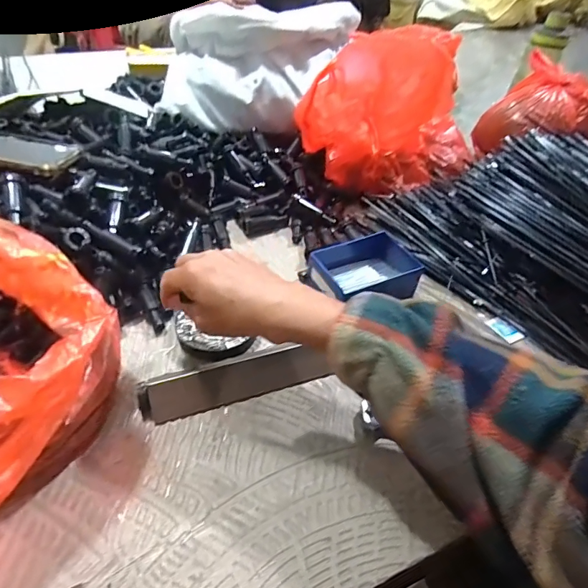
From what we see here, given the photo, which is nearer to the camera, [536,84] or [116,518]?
[116,518]

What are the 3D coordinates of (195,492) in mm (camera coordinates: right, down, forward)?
(-76, 154, 323)

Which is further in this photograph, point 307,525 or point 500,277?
point 500,277

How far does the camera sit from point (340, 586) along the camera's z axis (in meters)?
0.28

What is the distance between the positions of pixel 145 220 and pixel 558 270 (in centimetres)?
47.7

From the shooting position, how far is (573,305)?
45.4 centimetres

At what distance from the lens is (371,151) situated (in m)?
0.61

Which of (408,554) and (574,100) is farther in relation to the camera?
(574,100)

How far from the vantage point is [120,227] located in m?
0.47

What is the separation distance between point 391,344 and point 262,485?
15.7 centimetres

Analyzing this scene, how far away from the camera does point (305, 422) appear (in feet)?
1.22

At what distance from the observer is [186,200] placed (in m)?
0.55

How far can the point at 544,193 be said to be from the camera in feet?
1.74

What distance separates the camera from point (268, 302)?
0.992 feet

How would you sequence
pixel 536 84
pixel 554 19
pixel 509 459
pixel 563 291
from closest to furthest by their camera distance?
pixel 509 459
pixel 563 291
pixel 536 84
pixel 554 19

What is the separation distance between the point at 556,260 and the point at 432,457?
0.33m

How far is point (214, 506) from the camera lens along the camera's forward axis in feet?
1.04

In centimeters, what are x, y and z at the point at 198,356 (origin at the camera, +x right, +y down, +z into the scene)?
(-9.6, 6.2, 41.8)

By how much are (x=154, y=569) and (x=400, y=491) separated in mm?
190

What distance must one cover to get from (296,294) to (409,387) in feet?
0.34

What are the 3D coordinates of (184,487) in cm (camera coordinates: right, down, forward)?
(-8.5, 15.1, 32.5)

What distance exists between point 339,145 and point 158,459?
46.0 cm

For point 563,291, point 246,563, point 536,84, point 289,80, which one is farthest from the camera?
point 536,84
